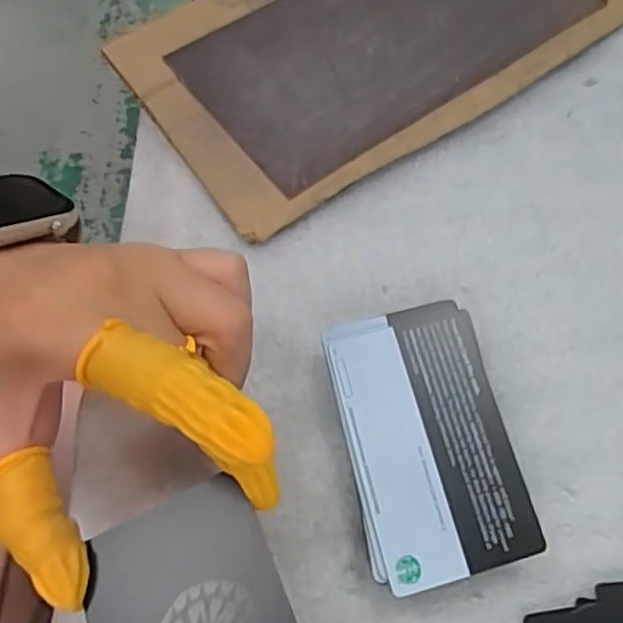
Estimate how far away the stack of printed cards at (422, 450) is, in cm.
23.3
